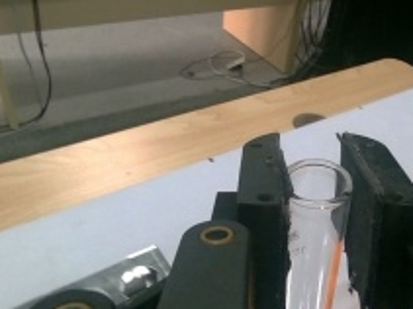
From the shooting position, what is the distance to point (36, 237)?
0.312 m

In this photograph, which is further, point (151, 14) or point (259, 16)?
point (259, 16)

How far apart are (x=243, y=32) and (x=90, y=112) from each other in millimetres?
946

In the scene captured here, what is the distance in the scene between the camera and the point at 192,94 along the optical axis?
1.820 m

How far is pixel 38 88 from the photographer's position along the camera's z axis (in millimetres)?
1815

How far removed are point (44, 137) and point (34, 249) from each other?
1329mm

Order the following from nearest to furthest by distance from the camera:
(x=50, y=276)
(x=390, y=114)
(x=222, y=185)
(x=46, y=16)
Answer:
(x=50, y=276), (x=222, y=185), (x=390, y=114), (x=46, y=16)

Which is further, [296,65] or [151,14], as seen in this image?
[296,65]

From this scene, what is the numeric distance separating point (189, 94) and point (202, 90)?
0.231 ft

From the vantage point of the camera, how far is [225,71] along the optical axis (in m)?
2.008

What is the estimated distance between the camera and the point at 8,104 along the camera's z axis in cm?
156.3

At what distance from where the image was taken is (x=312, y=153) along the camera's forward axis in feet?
1.313

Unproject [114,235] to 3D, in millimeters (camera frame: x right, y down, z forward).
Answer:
(-64, 58, 314)

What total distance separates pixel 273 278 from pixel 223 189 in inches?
10.85

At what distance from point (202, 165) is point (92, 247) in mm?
119

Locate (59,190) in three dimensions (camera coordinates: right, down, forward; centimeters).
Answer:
(-12.2, 3.1, 37.9)

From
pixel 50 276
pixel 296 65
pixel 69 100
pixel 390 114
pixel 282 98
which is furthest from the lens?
pixel 296 65

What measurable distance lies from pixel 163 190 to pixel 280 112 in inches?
7.99

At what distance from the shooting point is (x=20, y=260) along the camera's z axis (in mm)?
296

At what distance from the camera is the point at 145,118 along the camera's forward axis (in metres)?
1.671

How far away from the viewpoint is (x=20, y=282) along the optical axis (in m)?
0.282

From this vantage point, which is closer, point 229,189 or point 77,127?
point 229,189

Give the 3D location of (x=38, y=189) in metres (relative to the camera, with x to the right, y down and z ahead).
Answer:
(-0.140, 0.029, 0.380)
